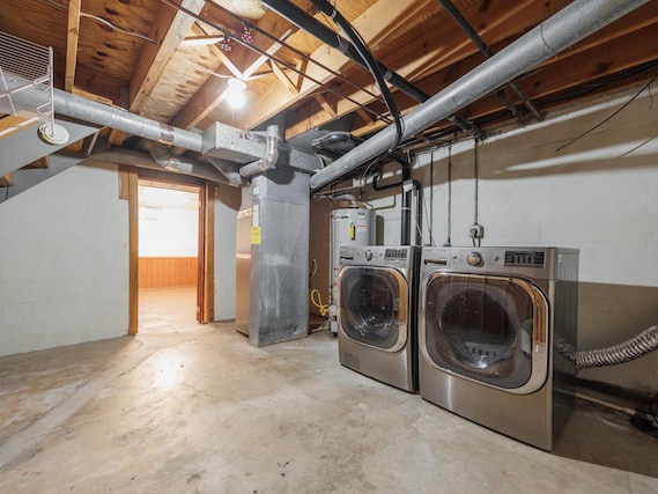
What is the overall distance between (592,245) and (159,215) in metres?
8.96

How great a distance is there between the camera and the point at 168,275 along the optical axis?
7.54m

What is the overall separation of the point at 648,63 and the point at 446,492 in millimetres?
2811

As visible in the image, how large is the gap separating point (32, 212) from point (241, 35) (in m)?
2.83

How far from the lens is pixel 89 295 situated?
3.17 m

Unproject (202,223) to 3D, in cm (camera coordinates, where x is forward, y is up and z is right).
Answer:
(397, 33, -176)

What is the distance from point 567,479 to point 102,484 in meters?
2.06

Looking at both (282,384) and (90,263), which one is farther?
(90,263)

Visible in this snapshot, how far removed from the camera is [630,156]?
1.91 m

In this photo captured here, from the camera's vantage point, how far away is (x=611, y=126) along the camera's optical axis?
1.98 m

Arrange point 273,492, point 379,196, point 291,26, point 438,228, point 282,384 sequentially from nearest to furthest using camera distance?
point 273,492 → point 291,26 → point 282,384 → point 438,228 → point 379,196

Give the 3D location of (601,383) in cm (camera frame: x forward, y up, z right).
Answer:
(197, -97, 195)

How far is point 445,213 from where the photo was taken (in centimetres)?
287

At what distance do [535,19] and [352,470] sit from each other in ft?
7.73

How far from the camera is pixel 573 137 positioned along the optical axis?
2141mm

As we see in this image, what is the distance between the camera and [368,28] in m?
1.55

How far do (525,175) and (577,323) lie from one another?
1.23m

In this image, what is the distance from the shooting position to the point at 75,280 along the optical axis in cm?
310

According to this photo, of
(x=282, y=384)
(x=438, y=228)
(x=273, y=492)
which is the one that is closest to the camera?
(x=273, y=492)

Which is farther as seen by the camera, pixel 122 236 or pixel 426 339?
pixel 122 236

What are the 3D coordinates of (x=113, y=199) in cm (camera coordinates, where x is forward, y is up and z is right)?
(331, 55, -250)

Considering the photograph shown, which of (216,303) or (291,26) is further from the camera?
(216,303)

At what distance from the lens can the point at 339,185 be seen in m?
4.07
